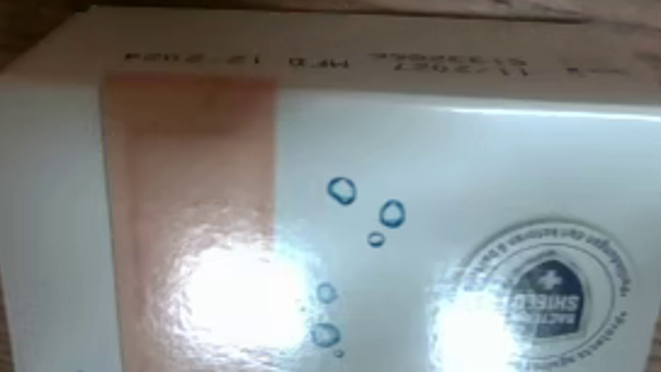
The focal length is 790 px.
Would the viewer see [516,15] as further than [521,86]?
Yes

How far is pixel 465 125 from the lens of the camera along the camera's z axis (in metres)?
0.09

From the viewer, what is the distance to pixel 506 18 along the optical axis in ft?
0.37

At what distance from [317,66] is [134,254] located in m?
0.03

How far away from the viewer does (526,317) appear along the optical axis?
0.312 ft

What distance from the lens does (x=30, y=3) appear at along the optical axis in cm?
11.5

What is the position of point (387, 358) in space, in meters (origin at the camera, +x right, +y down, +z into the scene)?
(0.007, 0.021, 0.098)

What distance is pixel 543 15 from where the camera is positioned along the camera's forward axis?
0.11 m

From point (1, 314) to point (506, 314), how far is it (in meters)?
0.09

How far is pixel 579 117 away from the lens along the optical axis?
8.4cm

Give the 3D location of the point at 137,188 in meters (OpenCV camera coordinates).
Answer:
(-0.022, 0.000, 0.089)

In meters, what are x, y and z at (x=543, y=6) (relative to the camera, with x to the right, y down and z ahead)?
(0.031, -0.026, 0.112)

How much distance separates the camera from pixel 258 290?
0.09 meters

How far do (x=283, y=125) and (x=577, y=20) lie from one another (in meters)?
0.05

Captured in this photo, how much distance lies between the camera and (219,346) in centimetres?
9.8

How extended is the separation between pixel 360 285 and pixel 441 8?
0.04 meters

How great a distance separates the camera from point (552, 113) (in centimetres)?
8.4

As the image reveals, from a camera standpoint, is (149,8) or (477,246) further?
(149,8)

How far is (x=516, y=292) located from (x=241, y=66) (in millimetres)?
42

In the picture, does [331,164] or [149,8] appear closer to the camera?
[331,164]
